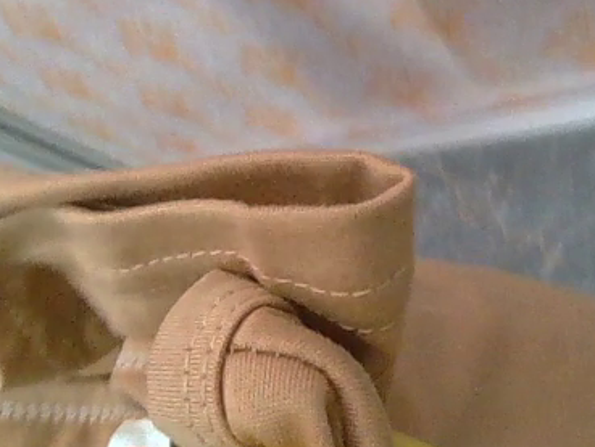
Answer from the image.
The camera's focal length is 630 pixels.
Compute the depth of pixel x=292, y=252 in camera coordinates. 3.2 inches
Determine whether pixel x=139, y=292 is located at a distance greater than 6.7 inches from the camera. no
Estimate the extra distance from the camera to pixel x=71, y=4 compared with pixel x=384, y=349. 14.5 inches
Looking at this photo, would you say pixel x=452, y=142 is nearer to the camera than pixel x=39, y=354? no
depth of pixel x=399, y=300 3.4 inches
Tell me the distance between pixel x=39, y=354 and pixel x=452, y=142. 14.3 inches
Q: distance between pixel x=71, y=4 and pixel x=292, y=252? 17.1 inches
